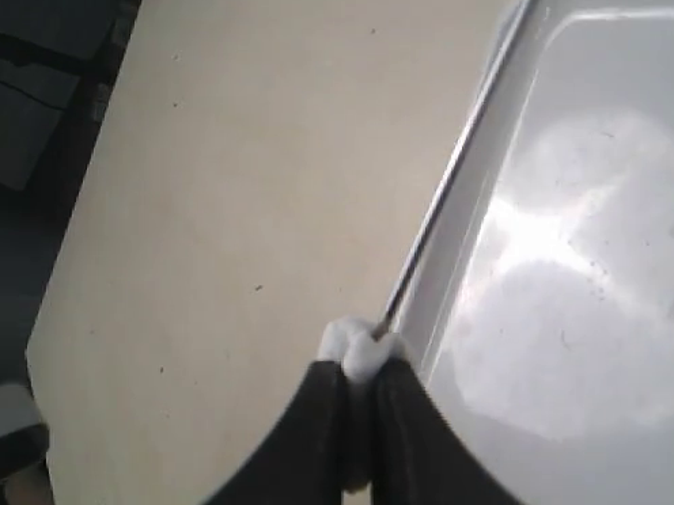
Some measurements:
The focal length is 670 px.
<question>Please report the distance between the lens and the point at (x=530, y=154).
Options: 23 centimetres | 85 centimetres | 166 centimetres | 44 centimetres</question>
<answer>23 centimetres</answer>
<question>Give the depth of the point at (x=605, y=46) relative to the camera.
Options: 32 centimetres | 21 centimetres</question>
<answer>21 centimetres</answer>
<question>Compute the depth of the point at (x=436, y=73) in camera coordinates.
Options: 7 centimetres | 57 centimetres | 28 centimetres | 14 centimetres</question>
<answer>28 centimetres</answer>
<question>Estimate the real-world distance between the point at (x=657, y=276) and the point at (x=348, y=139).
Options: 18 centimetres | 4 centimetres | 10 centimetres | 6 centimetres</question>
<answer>18 centimetres</answer>
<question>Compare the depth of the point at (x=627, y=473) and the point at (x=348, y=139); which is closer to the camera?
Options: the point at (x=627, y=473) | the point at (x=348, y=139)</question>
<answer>the point at (x=627, y=473)</answer>
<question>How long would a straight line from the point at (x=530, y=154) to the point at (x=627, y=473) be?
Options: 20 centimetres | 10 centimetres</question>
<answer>10 centimetres</answer>
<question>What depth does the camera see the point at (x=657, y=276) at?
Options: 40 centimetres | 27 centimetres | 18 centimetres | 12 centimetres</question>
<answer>18 centimetres</answer>
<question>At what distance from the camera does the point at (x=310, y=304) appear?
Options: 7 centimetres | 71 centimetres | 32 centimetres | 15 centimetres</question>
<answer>32 centimetres</answer>
